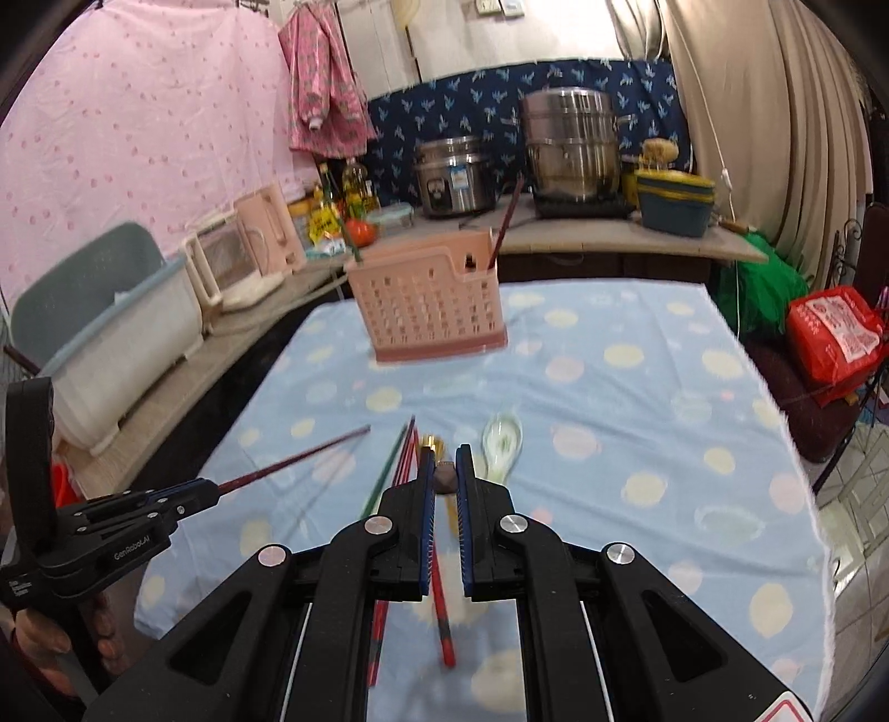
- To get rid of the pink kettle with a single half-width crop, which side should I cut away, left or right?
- Left
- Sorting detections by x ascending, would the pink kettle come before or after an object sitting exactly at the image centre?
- Before
